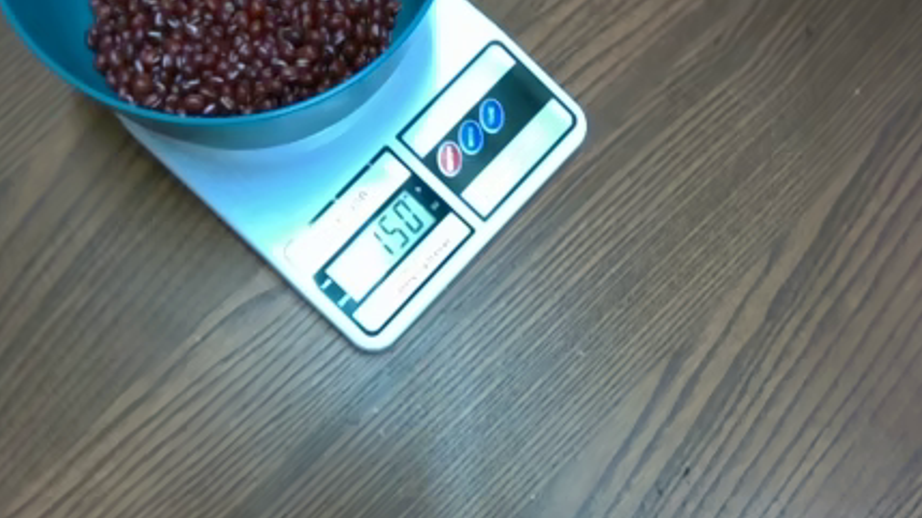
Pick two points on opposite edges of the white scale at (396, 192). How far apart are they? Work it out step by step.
Physical span ≈ 15.1 cm
Edges: (249, 242), (473, 7)
Span in pixels = √((473 - 249)² + (242 - 7)²) = 325 px
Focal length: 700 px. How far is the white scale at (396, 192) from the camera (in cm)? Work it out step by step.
Depth = focal length × physical span / span in pixels = 700 × 15.1 / 325 = 32.5 cm
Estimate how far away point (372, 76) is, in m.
0.245
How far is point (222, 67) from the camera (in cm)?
27.7
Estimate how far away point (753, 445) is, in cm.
32.0
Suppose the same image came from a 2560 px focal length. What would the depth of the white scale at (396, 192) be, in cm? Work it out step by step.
Depth = focal length × physical span / span in pixels = 2560 × 15.1 / 325 = 118.9 cm
